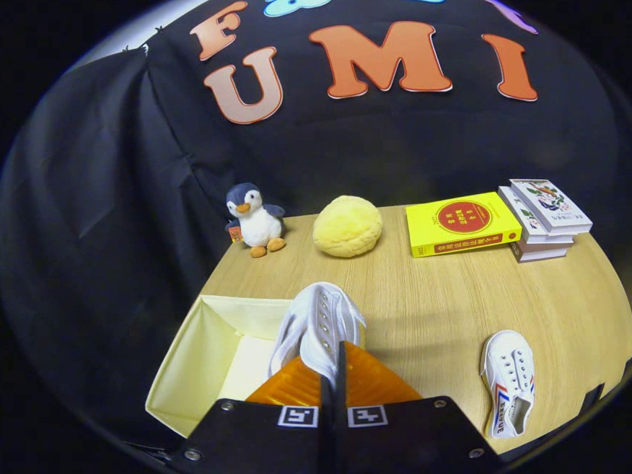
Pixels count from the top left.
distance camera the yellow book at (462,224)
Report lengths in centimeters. Approximately 46.4cm
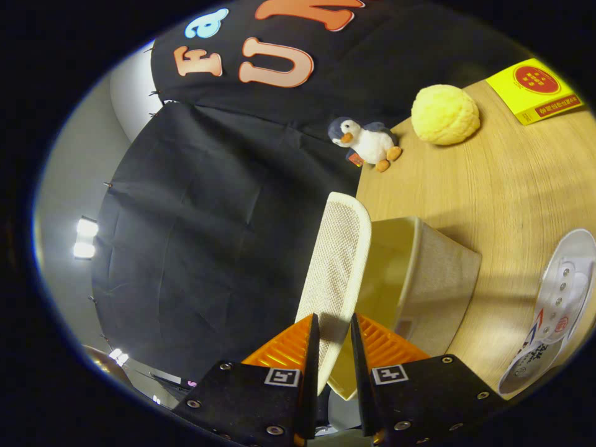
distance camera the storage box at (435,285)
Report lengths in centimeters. Approximately 16.6cm
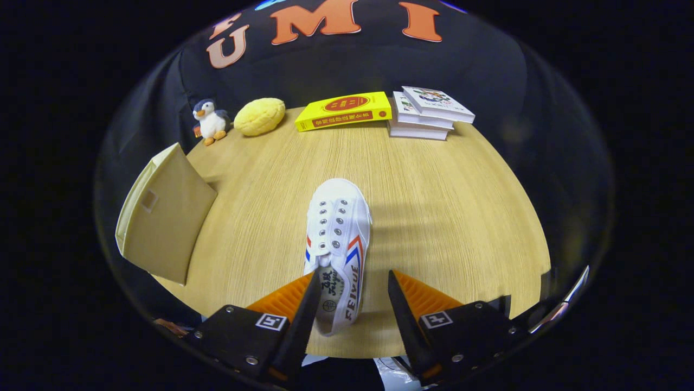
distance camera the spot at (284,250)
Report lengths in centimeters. Approximately 25.3cm
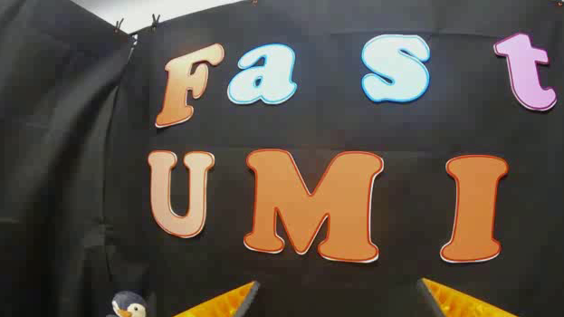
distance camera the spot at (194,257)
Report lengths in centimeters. Approximately 83.9cm
